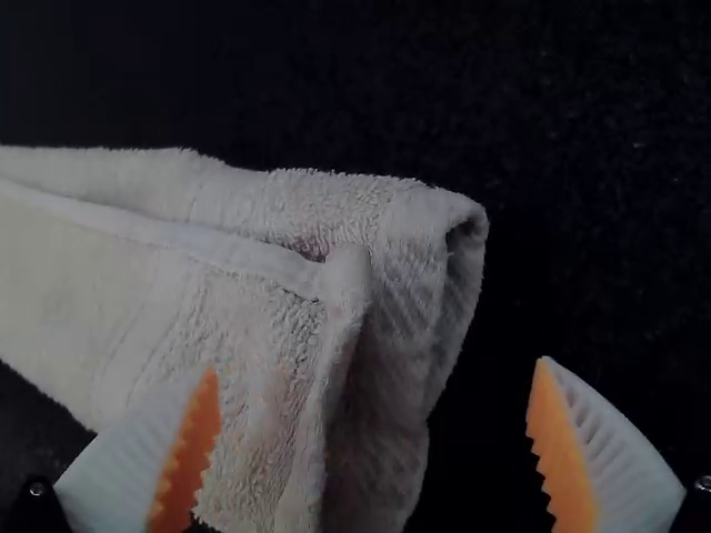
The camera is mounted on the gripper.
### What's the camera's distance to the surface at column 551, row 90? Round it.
14 centimeters

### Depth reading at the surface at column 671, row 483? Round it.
8 centimeters

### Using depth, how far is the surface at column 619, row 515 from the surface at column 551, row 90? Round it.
11 centimeters

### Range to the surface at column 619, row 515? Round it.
8 centimeters

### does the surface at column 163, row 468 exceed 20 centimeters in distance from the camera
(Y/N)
N

